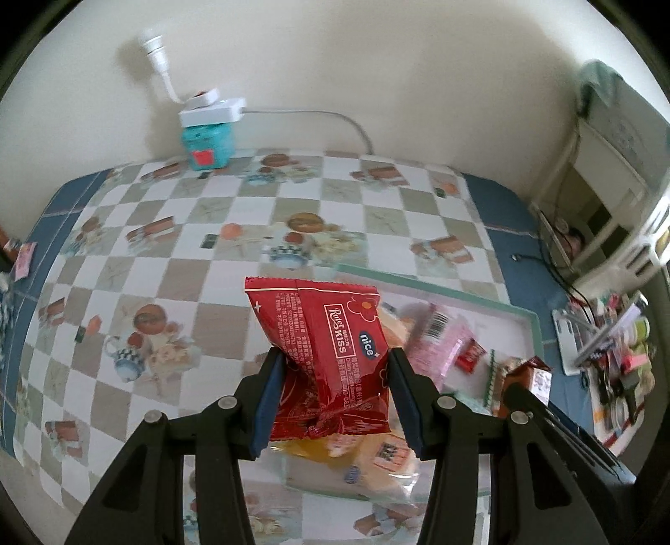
Tell me how far into the scene the white power strip at (215, 113) sits, measured from the camera. (Unit: cm) Format: JSON
Answer: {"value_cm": 30.8}
Determine whether the red snack packet at (330, 335) is positioned farther from the camera than the surface at (147, 128). Format: JSON
Answer: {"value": false}
What's the distance from my viewpoint to the surface at (358, 499) in cm? Format: JSON
Answer: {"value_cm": 16.1}
i need the depth for the surface at (294, 81)
(Unit: cm) Format: JSON
Answer: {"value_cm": 32.6}
distance camera the surface at (168, 332)
(Unit: cm) Format: JSON
Answer: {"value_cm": 24.6}
what is distance of the surface at (483, 322) to the camera
(Unit: cm) Format: JSON
Answer: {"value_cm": 29.1}
Kindly provide the distance between the white power strip at (215, 113) and the red snack packet at (330, 335). (Unit: cm) Format: JSON
Answer: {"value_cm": 40.4}
What's the depth to the surface at (453, 233) in cm? Format: JSON
Answer: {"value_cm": 36.7}
